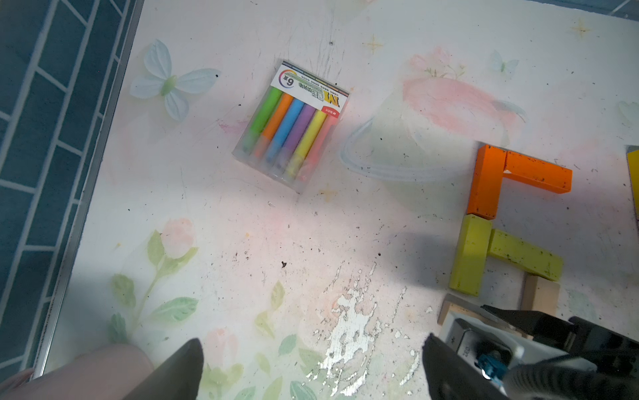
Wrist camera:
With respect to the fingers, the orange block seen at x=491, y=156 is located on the right.
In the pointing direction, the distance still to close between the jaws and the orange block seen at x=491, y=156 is 23.3 cm.
